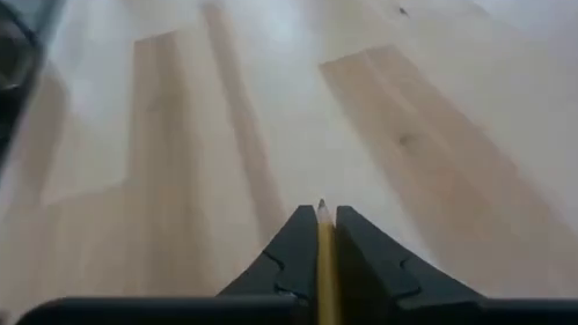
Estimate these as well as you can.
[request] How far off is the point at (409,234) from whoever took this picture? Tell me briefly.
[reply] Estimated at 9.7 cm.
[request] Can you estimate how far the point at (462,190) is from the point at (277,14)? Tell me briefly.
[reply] Just about 12.9 cm.
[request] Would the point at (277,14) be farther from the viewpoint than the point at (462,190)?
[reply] Yes
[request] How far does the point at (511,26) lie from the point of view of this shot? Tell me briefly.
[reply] 15.8 cm.
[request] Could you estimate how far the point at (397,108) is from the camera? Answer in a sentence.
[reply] Its depth is about 12.9 cm.
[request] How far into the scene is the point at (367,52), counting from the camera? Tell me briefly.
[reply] Looks like 15.6 cm.
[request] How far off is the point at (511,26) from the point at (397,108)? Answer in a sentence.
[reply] The distance is about 7.5 cm.
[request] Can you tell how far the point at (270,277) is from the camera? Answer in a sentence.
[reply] That's 6.5 cm.
